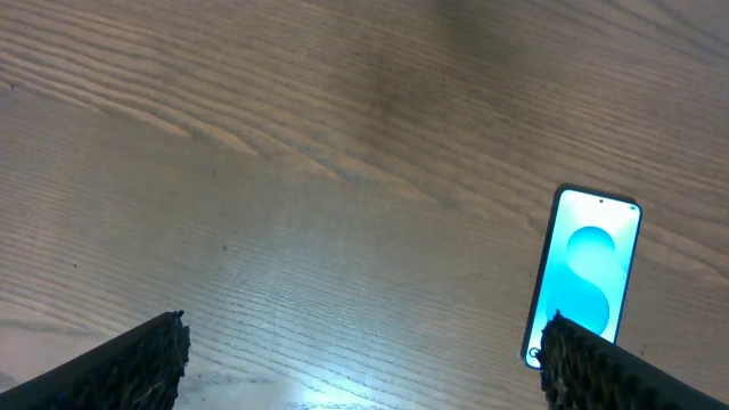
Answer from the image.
Input: What is the depth value of pixel 676,89? Round it. Don't use digits.
Output: thirty-three centimetres
Input: How far into the scene is pixel 464,172, counting from the camera? Round it. Don't use digits.
Output: thirty-two centimetres
Input: How far away from the viewer does pixel 402,294 sit? Round it. Don't use digits.
Output: thirty-two centimetres
Input: Pixel 99,37 is how far from the camera? Round it. Don't use digits.
Output: thirty-one centimetres
Input: depth of pixel 510,47
Round it. Don't use digits.
Output: thirty-three centimetres
